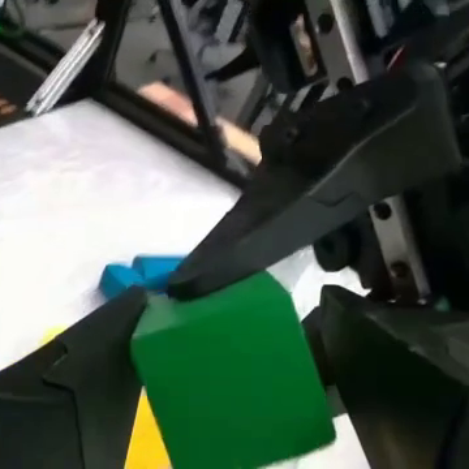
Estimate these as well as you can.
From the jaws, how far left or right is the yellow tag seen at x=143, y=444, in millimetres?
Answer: left by 39
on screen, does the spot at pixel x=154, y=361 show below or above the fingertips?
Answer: below
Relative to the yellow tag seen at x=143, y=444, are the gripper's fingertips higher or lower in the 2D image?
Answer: higher
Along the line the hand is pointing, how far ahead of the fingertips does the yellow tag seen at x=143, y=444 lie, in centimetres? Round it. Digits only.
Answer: 11
